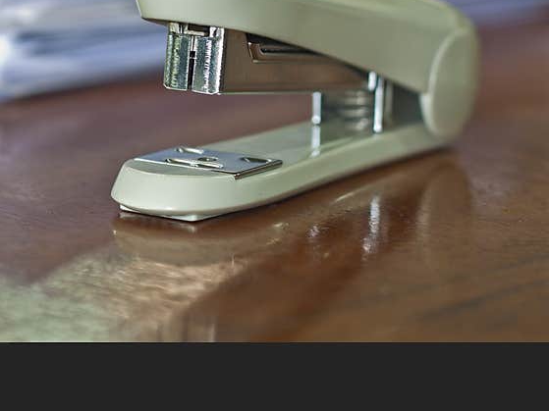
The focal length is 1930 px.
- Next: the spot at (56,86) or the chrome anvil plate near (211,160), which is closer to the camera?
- The chrome anvil plate near (211,160)
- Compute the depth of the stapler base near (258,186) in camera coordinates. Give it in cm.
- 43.2 centimeters
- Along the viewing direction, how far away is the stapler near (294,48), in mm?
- 450 millimeters
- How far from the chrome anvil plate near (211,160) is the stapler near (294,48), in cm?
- 3.4 centimeters
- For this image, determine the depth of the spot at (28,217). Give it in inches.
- 16.9 inches
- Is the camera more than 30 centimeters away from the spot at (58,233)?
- Yes
